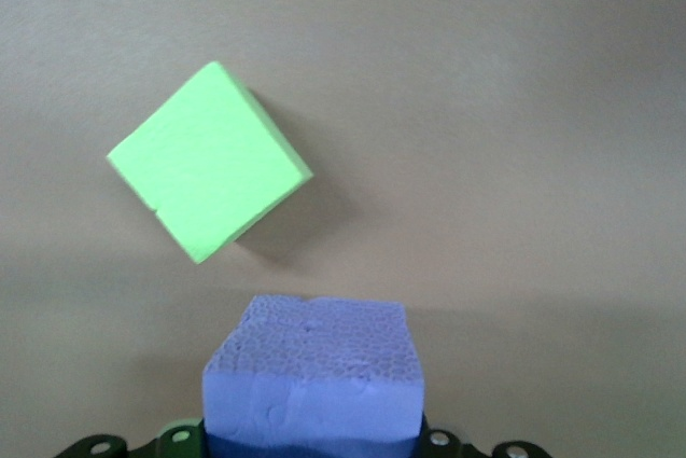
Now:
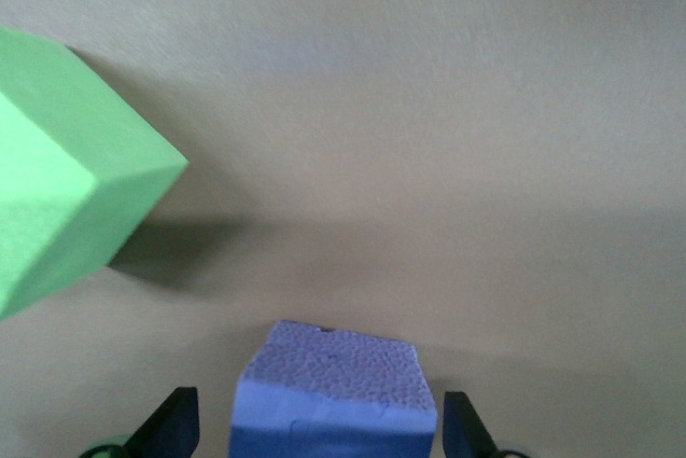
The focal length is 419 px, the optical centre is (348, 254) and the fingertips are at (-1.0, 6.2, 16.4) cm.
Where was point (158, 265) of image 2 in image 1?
[273, 246]
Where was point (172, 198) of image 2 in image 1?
[295, 199]
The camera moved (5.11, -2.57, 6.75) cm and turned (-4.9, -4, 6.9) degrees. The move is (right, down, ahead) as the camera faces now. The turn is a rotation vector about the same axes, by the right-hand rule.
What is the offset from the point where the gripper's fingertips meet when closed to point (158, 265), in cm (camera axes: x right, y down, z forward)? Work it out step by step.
Match in image 1: (273, 246)
Lens distortion: small
With the camera's turn undone = (273, 246) rotated by (4.9, 4, -6.9) degrees = (300, 218)
Disparity in x = 300 - 158 = 142 px
Pixels from centre = 300 - 348 = -48 px
Depth = (focal length * move right - pixels from centre * move ahead) / disparity = (419 * 5.11 - (-48) * 6.75) / 142 = (2141.09 - (-324)) / 142 = 2465.09 / 142 = 17.4 cm
Right of the camera = (x - centre x) * depth / focal length = (158 - 348) * 17.4 / 419 = -7.9 cm
Down from the camera = (y - centre y) * depth / focal length = (265 - 254) * 17.4 / 419 = 0.5 cm
From the fingertips = (right, down, depth) - fingertips = (-7.9, 0.5, 17.4) - (-1.0, 6.2, 16.4) = (-6.9, -5.7, 1.0) cm
Between the fingers? no
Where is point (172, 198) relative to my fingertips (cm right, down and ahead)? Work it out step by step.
Match in image 1: (295, 199)
Lens distortion: small
With the camera's turn undone = (295, 199) rotated by (4.9, 4, -6.9) degrees = (315, 168)
Disparity in x = 315 - 172 = 143 px
Pixels from centre = 315 - 348 = -33 px
Depth = (focal length * move right - pixels from centre * move ahead) / disparity = (419 * 5.11 - (-33) * 6.75) / 143 = (2141.09 - (-222.75)) / 143 = 2363.84 / 143 = 16.5 cm
Right of the camera = (x - centre x) * depth / focal length = (172 - 348) * 16.5 / 419 = -6.9 cm
Down from the camera = (y - centre y) * depth / focal length = (198 - 254) * 16.5 / 419 = -2.2 cm
From the fingertips = (right, down, depth) - fingertips = (-6.9, -2.2, 16.5) - (-1.0, 6.2, 16.4) = (-5.9, -8.4, 0.1) cm
Between the fingers? no
